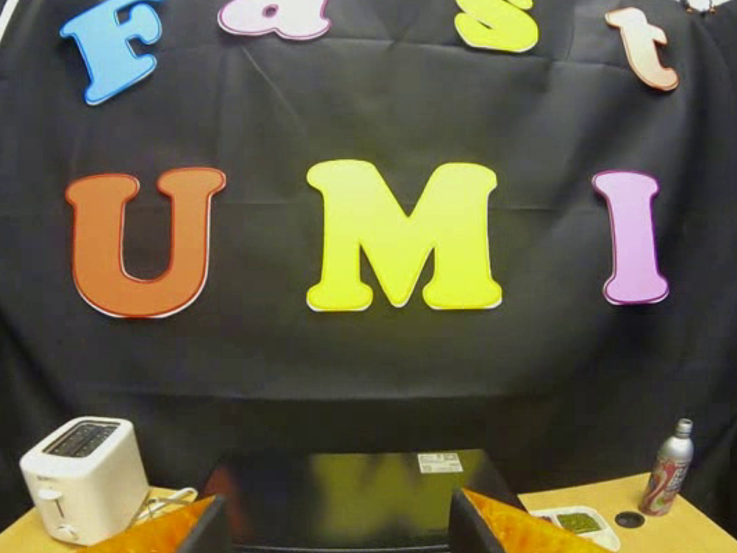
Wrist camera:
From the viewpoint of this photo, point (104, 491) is 17 inches away.
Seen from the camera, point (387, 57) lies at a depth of 29 inches.
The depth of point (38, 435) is 24 inches.
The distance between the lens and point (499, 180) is 29 inches.
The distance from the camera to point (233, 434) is 26 inches.
